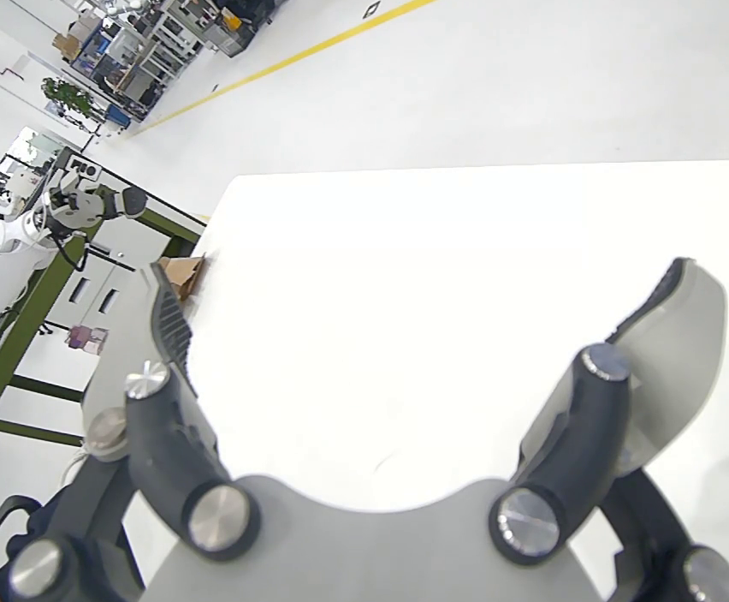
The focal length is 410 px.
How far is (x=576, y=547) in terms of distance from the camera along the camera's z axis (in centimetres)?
25.3

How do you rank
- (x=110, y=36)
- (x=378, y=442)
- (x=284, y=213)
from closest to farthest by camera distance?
(x=378, y=442)
(x=284, y=213)
(x=110, y=36)

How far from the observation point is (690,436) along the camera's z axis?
22.9 cm

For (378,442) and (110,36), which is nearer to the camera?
(378,442)

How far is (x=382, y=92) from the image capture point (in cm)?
188.5

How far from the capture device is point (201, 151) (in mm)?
3357

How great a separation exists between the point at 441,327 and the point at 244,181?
24.90 inches

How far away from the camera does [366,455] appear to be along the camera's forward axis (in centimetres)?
39.4

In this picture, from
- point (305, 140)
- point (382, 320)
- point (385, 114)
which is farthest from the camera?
point (305, 140)

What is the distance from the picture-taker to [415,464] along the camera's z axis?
355 millimetres

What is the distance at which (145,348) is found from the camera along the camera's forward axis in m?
0.093

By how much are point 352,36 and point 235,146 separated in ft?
3.842

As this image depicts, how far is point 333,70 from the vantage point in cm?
237.0

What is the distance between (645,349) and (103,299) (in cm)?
203.4

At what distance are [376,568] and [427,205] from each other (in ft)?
1.383

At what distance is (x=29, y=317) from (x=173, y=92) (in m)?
5.016

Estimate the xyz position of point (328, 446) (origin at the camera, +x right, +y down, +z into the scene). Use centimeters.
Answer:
(-3.6, 14.1, 43.0)

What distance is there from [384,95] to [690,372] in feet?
6.719

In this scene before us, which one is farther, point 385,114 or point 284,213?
point 385,114

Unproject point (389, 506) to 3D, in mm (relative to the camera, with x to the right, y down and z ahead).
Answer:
(20, 168, 359)

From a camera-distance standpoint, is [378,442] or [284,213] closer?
[378,442]

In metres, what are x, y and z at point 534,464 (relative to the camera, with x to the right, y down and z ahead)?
(0.028, 0.027, 0.071)

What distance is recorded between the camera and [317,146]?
2.104 m
